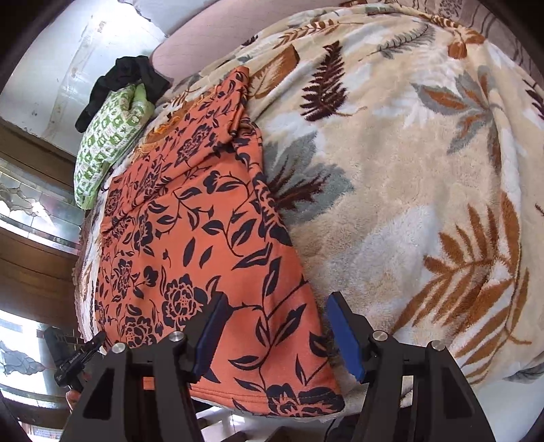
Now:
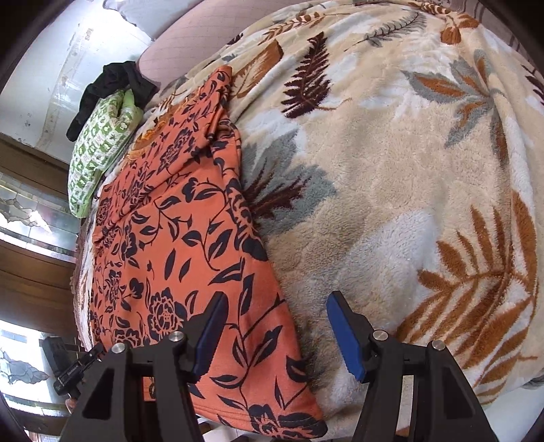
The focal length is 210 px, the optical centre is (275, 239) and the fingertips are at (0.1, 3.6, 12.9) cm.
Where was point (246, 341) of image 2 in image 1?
[270, 321]
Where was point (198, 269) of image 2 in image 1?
[220, 255]
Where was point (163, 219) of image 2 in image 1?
[182, 209]
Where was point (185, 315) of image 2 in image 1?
[205, 300]
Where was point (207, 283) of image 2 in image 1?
[231, 268]
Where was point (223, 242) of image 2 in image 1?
[247, 231]
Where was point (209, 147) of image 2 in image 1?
[231, 142]
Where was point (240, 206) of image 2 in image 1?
[267, 197]
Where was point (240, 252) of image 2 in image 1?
[267, 238]
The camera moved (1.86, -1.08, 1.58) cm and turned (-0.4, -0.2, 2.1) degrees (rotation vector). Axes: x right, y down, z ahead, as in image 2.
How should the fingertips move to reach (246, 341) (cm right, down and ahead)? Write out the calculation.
Same point in image 1: (270, 321)
Lens distortion: too large to triangulate
Estimated depth: about 12.9 cm
Right of the camera: about -2.0 cm
Down from the camera: about 6.9 cm
From the fingertips = (right, down, depth) - fingertips = (-2.0, 6.9, 12.9) - (0.1, 3.6, 12.9) = (-2.1, 3.3, 0.0) cm
Would closing now pinch that exact spot? no
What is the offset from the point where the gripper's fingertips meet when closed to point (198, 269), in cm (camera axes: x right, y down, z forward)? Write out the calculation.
Same point in image 1: (220, 255)
Lens distortion: too large to triangulate
Estimated depth: about 17.6 cm
Right of the camera: about -6.9 cm
Down from the camera: about 2.6 cm
From the fingertips = (right, down, depth) - fingertips = (-6.9, 2.6, 17.6) - (0.1, 3.6, 12.9) = (-7.0, -1.0, 4.7) cm
Would closing now pinch that exact spot? no
